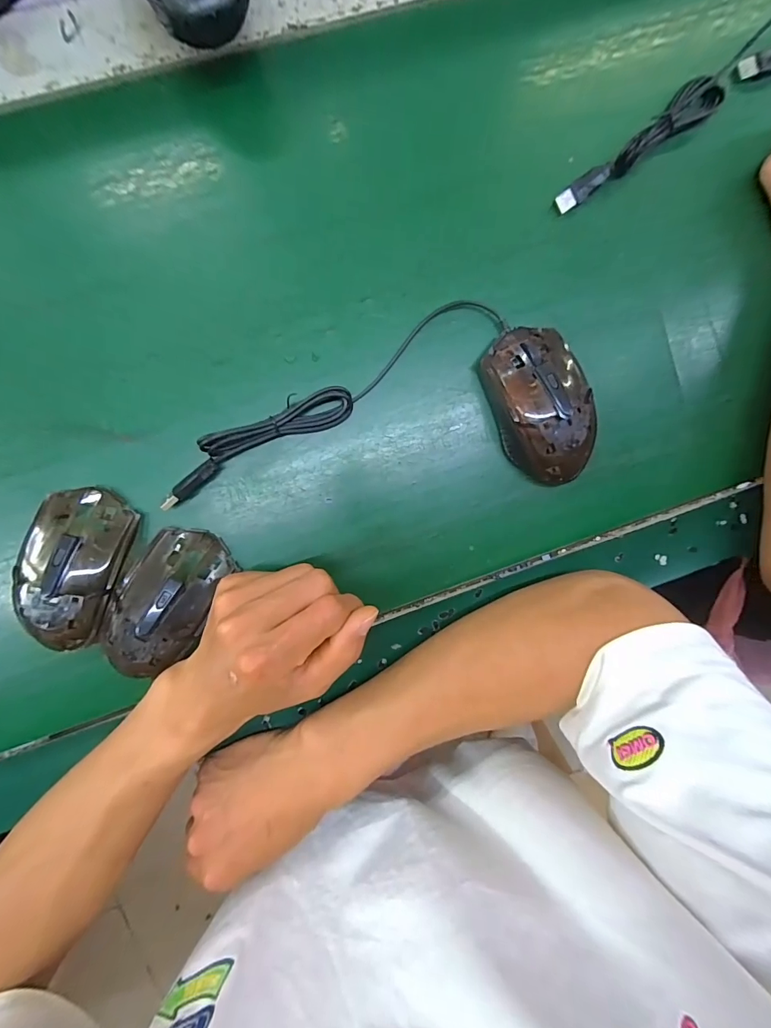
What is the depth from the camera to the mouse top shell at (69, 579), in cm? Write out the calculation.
Edges: (100, 486), (38, 643)
Real size across the line of sight ≈ 11.1 cm
Size in the image = √((100 − 38)² + (643 − 486)²) = 169 px
Focal length ≈ 420 px
Distance from the camera = focal length × real size / size in the image = 420 × 11.1 / 169 = 27.6 cm
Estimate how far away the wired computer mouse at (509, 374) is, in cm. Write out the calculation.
Edges: (197, 441), (596, 417)
Real size across the line of sight ≈ 27.3 cm
Size in the image = √((596 − 197)² + (441 − 417)²) = 400 px
Distance from the camera = focal length × real size / size in the image = 420 × 27.3 / 400 = 28.7 cm
